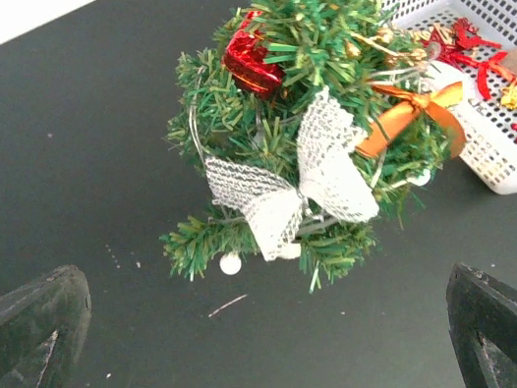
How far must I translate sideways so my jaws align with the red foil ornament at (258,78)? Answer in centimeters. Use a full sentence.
The lateral shift required before the jaws line up with the red foil ornament at (258,78) is 0.7 cm left.

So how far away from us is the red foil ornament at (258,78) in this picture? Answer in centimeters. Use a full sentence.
The range from the camera to the red foil ornament at (258,78) is 21.3 cm.

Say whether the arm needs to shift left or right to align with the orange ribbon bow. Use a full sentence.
Compared with the jaws, the orange ribbon bow is off to the right.

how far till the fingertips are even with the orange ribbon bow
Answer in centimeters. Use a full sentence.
Ignoring sideways offset, the orange ribbon bow is ahead of the fingertips along the gripper's pointing direction by 11.3 cm.

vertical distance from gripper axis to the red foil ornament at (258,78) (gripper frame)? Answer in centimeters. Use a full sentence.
Seen from the wrist camera, the red foil ornament at (258,78) sits off the gripper axis vertically, at 1.7 cm up.

